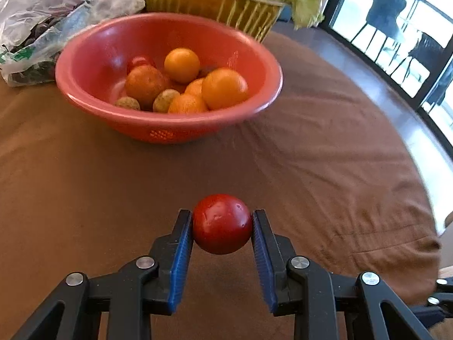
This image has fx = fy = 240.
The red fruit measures 29 mm across.
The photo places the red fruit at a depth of 105 mm.
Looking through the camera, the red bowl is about 228 mm away.
